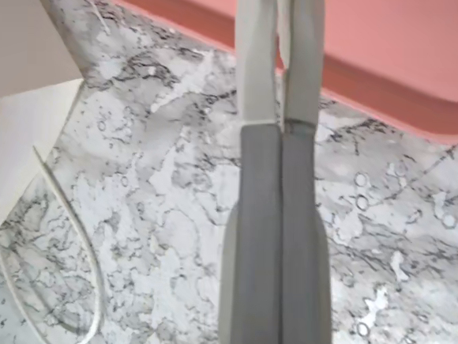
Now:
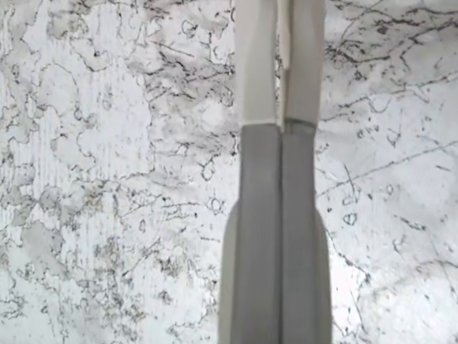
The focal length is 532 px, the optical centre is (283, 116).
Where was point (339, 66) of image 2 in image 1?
out of view
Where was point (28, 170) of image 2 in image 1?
[147, 300]
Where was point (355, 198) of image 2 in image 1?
out of view
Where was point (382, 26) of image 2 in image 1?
out of view
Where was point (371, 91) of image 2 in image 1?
out of view
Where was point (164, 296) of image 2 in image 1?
out of view
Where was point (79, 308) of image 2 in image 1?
out of view
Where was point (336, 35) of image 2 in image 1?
out of view
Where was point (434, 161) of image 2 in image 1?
out of view
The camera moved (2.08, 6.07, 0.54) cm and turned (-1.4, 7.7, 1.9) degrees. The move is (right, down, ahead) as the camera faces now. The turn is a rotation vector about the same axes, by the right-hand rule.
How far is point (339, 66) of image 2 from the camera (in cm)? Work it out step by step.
In image 1: out of view, so can't triangulate
Depth by eye ≈ 18.5 cm
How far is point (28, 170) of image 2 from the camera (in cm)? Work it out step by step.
In image 1: (147, 300)
Lens distortion: small, but non-square pixels can throw off triangulation
Depth by eye ≈ 26.0 cm
